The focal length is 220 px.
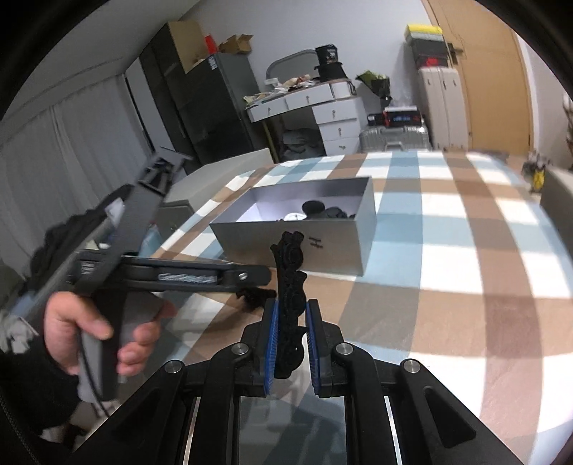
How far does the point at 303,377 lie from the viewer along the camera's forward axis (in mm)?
144

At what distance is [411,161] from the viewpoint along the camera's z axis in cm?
39.6

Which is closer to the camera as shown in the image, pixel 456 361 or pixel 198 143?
pixel 456 361

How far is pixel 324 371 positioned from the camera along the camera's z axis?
68mm

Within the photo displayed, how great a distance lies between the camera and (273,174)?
565mm

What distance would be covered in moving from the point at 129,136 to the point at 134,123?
0.21 m

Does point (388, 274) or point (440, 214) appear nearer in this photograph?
point (388, 274)

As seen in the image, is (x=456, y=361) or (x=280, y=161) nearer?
(x=456, y=361)

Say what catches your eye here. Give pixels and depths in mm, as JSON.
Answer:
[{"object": "open grey cardboard box", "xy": [333, 250], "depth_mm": 202}, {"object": "white drawer desk", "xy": [322, 107], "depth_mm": 1437}, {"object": "checked tablecloth", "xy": [466, 258], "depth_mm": 174}, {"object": "checked cloth", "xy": [448, 250], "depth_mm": 190}]

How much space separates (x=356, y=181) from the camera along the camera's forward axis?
243mm

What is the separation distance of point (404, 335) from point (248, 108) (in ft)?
6.95

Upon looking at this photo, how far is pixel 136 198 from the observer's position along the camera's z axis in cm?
12.0

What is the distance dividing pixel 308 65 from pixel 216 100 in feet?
3.07

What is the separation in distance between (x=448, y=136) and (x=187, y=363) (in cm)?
173.6

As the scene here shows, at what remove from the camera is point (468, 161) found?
33.5cm

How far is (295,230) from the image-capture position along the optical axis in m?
0.21

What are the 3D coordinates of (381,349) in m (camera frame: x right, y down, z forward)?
(0.066, 0.075, 0.143)

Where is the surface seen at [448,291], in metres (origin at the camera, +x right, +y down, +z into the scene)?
(0.138, 0.038, 0.157)
